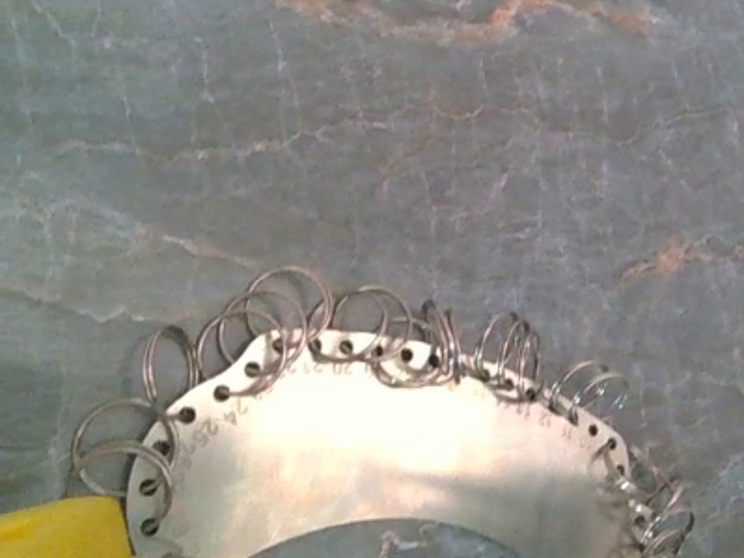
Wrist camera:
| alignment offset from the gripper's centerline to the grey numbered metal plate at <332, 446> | left: 4.2 centimeters; down: 6.6 centimeters |
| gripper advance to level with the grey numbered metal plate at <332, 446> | 8.8 centimeters |
